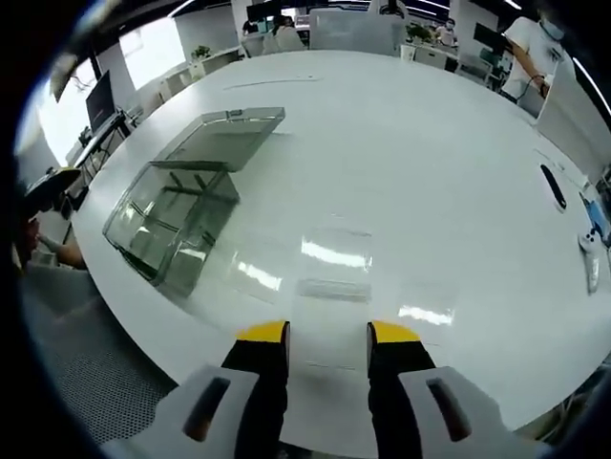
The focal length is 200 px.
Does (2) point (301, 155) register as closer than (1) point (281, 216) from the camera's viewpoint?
No

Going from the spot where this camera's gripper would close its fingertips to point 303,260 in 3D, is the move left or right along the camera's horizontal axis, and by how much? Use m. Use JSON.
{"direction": "left", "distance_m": 0.026}

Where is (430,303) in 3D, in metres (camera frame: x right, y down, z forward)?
(0.083, 0.054, 0.132)

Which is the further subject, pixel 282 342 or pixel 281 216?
pixel 281 216

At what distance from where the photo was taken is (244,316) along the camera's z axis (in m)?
0.136

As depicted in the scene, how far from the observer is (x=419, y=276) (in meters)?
0.144

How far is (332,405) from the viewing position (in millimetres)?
100

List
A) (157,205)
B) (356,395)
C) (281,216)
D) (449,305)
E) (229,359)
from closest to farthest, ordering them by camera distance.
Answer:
(229,359)
(356,395)
(449,305)
(281,216)
(157,205)

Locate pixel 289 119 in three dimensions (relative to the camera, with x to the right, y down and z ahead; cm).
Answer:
(-5.0, -17.8, 27.5)

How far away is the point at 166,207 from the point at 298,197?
0.576 feet

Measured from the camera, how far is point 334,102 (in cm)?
30.0

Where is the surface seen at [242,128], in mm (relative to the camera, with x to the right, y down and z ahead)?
(-110, -145, 236)

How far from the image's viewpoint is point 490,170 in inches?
8.12

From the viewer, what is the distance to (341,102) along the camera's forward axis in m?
0.299

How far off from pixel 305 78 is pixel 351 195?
41.3 cm

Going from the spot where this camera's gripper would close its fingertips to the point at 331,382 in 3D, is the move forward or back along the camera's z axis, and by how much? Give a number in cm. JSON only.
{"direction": "back", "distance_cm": 1.8}

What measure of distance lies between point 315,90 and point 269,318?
0.413 m

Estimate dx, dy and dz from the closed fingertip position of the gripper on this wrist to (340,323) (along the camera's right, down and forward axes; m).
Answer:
(0.002, 0.008, 0.003)

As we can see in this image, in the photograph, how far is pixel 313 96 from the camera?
32.3 centimetres

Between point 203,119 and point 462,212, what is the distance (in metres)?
0.379

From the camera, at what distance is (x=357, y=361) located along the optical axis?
11.6 centimetres

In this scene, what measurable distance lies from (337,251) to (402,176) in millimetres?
112

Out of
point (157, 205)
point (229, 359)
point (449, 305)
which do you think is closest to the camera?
point (229, 359)

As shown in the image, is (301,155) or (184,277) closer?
(184,277)

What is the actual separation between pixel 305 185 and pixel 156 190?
21.8 centimetres

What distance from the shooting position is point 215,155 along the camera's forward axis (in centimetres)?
20.1

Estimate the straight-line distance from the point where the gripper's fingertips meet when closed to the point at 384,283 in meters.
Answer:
0.043
